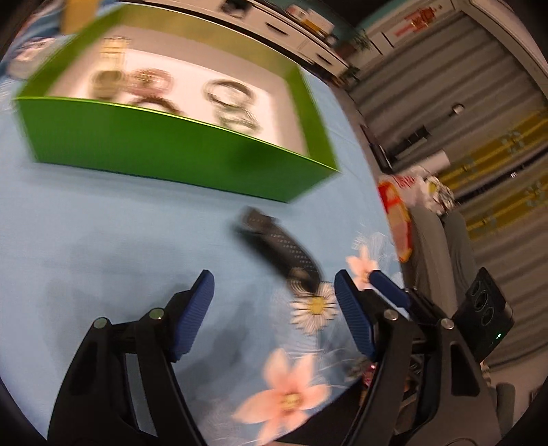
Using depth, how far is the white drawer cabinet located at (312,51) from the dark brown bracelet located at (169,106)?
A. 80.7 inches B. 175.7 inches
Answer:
A
